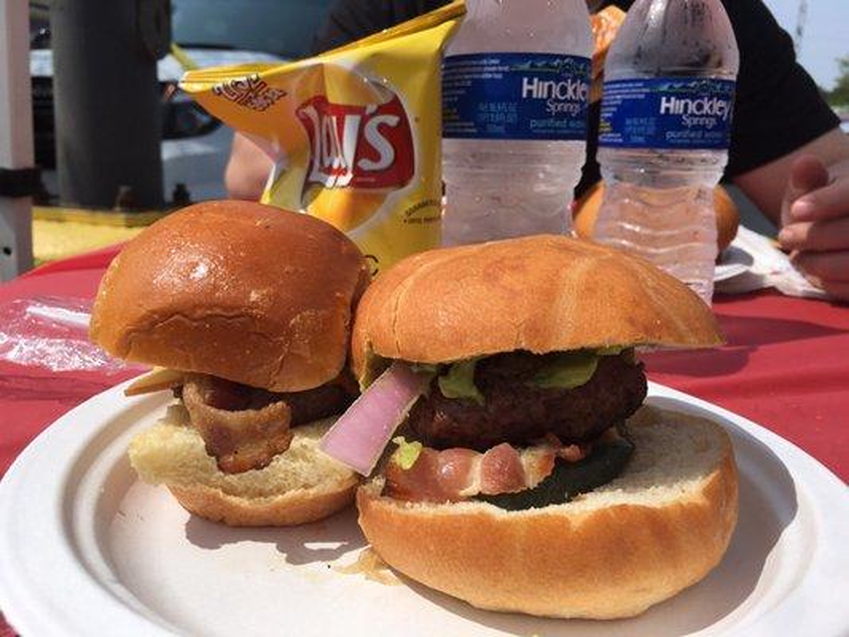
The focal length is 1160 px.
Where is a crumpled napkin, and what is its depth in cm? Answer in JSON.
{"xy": [766, 269], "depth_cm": 61.9}
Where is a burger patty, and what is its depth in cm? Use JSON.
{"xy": [529, 403], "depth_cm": 33.6}
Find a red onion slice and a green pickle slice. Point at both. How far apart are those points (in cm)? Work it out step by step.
Red onion slice: at (375, 418), depth: about 34.4 cm
Green pickle slice: at (572, 476), depth: about 32.4 cm
Offset in the image plane: about 5.8 cm
Depth offset = 34.4 - 32.4 = 2.0 cm
Total distance = sqrt(offset in the image plane^2 + depth offset^2) = sqrt(5.8^2 + 2.0^2) = 6.1 cm
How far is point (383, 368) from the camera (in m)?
0.36
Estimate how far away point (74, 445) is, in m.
0.36
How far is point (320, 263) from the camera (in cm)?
37.5
